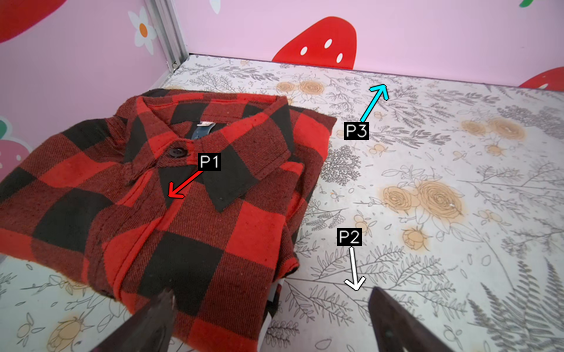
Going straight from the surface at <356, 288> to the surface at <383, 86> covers 28 centimetres.
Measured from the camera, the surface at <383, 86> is 30 centimetres away.
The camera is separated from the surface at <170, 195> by 14 centimetres.
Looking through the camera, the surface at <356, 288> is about 15 centimetres away.
